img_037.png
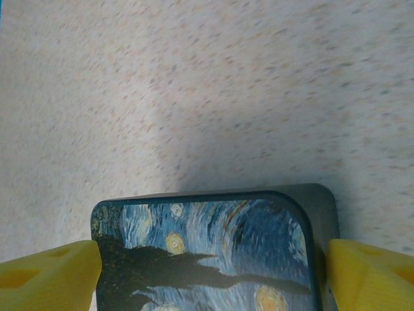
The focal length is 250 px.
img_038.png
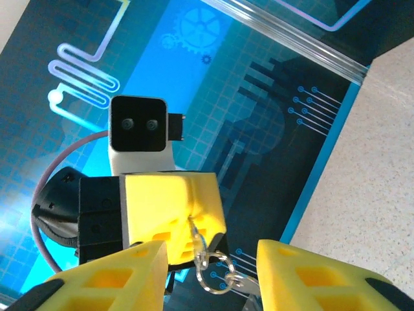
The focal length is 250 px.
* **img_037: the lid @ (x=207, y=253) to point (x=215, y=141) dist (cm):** 10.0
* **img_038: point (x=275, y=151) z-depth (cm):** 76.2
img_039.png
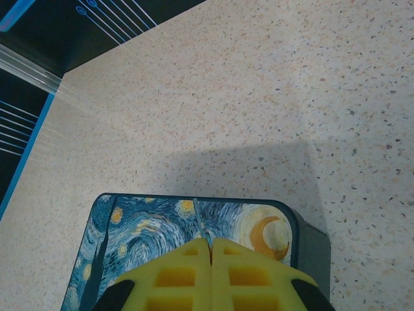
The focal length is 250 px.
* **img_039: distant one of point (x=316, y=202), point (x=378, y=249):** point (x=316, y=202)
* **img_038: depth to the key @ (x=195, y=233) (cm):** 12.7
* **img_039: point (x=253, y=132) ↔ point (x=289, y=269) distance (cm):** 17.7
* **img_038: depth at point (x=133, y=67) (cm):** 74.2
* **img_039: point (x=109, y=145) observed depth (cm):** 38.5
